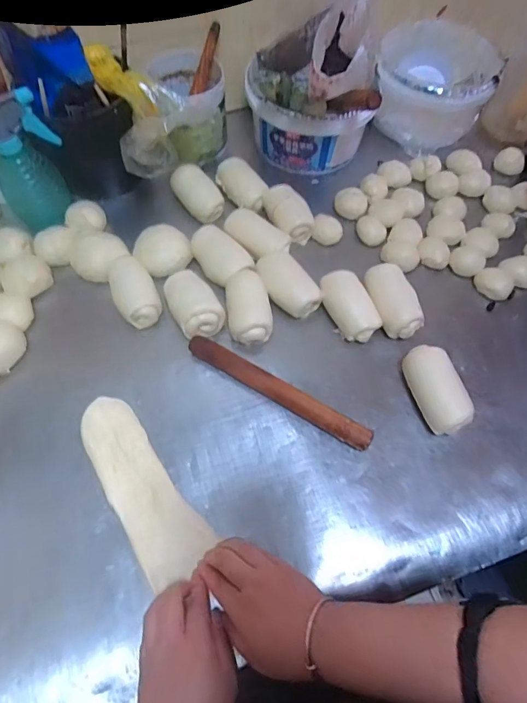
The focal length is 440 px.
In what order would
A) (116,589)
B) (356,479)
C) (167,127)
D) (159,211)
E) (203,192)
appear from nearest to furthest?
1. (116,589)
2. (356,479)
3. (167,127)
4. (203,192)
5. (159,211)

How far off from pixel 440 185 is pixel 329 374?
383mm

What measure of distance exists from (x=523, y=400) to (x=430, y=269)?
0.22 metres

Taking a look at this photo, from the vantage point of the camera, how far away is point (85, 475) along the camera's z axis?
482mm

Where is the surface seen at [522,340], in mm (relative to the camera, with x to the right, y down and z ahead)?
(344, -15, 581)

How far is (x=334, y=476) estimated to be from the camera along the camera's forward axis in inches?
19.39

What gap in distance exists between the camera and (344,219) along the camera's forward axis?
0.68 m

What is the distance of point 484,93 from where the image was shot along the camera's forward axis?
675 millimetres

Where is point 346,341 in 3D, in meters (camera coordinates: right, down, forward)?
(0.110, -0.013, 0.575)

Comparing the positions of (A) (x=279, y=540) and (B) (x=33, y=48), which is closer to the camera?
(A) (x=279, y=540)

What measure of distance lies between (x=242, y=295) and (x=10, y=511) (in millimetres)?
356

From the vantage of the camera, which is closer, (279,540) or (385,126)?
(279,540)

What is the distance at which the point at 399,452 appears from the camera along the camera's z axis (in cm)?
51.0

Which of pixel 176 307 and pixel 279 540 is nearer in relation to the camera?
pixel 279 540

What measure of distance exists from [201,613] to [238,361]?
0.27m

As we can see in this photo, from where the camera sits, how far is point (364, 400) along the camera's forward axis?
0.54 metres

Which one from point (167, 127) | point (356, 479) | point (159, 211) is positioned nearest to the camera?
point (356, 479)

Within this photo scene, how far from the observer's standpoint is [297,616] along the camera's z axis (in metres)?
0.37

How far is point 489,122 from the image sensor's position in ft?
2.57

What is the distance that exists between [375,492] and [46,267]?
52.4 cm

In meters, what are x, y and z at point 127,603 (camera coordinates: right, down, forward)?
(-0.134, 0.249, 0.432)

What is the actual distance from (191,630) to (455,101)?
0.77 metres

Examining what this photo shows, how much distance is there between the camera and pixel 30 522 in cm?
45.8
